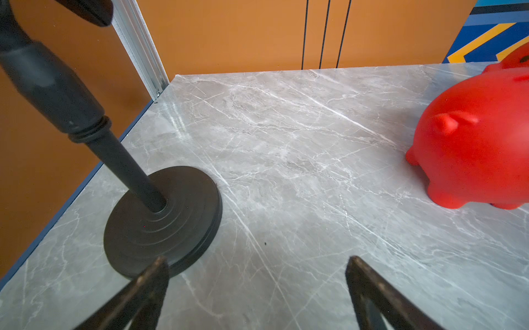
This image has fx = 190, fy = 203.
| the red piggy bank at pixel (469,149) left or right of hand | right |
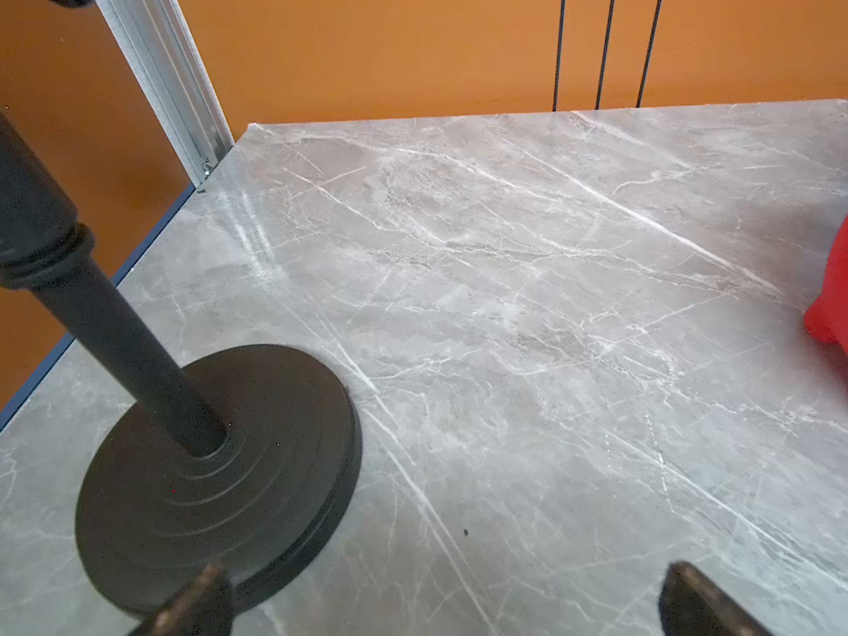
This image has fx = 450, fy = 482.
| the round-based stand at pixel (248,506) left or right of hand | left |
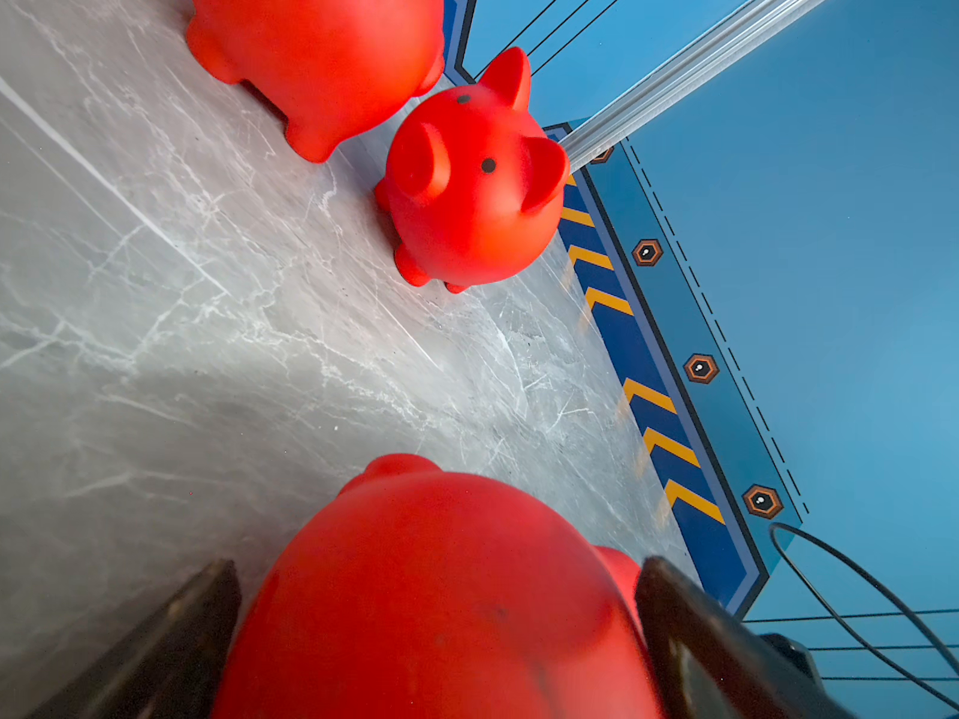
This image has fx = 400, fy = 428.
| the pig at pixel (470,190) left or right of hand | right |
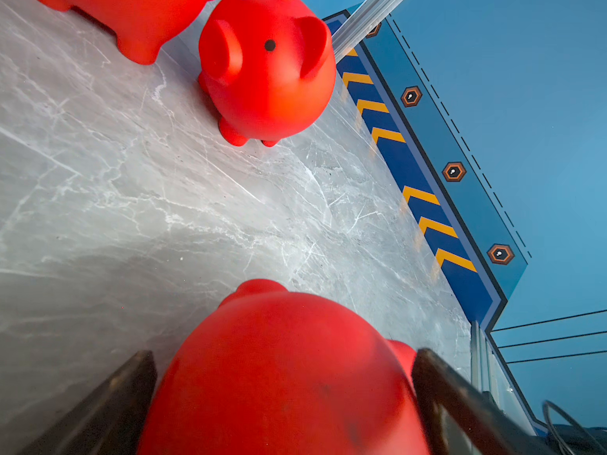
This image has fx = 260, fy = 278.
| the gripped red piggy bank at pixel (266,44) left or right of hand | left |
